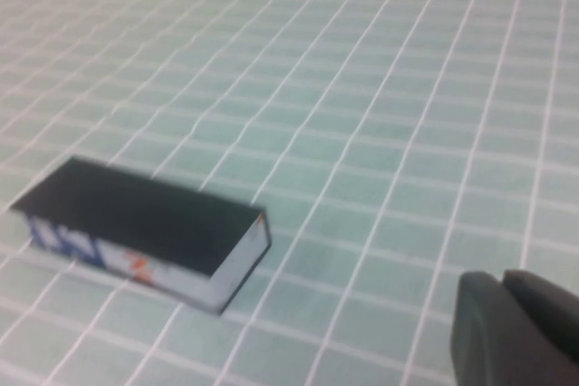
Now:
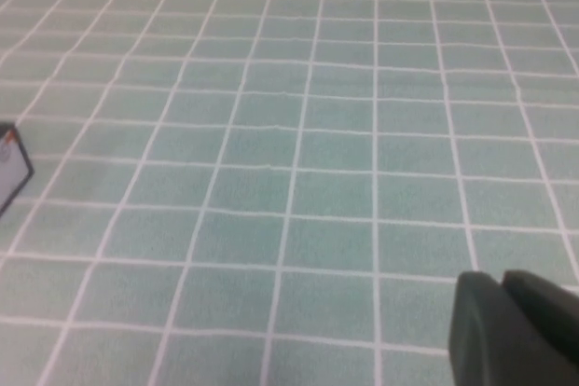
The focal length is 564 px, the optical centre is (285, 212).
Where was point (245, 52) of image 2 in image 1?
[468, 144]
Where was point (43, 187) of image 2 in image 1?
[278, 262]
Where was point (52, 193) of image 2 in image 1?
[287, 268]
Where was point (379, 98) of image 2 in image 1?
out of view
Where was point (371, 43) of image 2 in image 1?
out of view
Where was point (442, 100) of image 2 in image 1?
out of view
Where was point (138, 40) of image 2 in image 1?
[363, 120]
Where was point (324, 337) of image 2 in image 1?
out of view
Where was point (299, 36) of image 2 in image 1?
[525, 130]
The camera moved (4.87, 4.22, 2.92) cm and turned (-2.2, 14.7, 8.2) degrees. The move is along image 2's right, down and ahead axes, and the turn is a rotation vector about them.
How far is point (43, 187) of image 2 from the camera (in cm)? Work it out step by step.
In image 1: (278, 262)
Lens distortion: small
With the camera's turn undone = (278, 262) rotated by (2.2, -14.7, -8.2) degrees = (136, 253)
Shift in x = 136 - 43 = 93 px
Pixels from centre = 136 - 285 = -149 px
Depth = (focal length * move right - pixels from centre * move ahead) / shift = (564 * 4.87 - (-149) * 2.92) / 93 = (2746.68 - (-435.08)) / 93 = 3181.76 / 93 = 34.2 cm
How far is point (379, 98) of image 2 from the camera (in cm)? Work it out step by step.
In image 1: out of view, so can't triangulate
Estimated depth ≈ 41.0 cm
